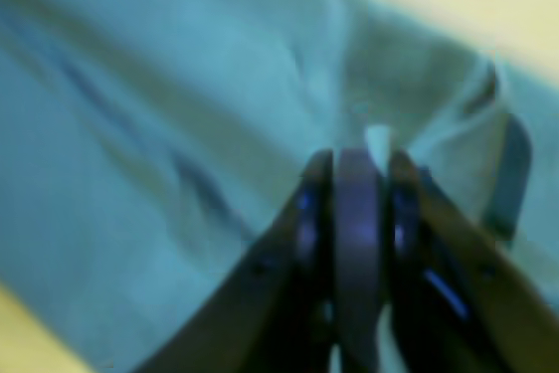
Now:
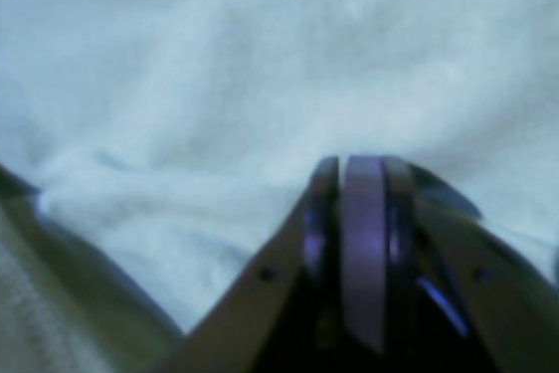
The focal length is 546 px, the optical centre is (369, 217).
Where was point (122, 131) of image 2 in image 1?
hidden
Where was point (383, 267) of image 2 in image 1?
moved
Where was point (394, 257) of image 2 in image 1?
moved
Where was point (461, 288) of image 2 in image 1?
on the gripper
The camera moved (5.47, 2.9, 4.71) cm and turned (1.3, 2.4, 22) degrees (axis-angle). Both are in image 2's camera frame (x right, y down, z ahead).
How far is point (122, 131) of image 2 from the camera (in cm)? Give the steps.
Same point in image 1: hidden, so can't triangulate
Depth by eye ≈ 13.2 cm
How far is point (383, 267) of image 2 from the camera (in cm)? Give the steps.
Same point in image 1: it moved, so can't triangulate
Depth by eye ≈ 8.9 cm
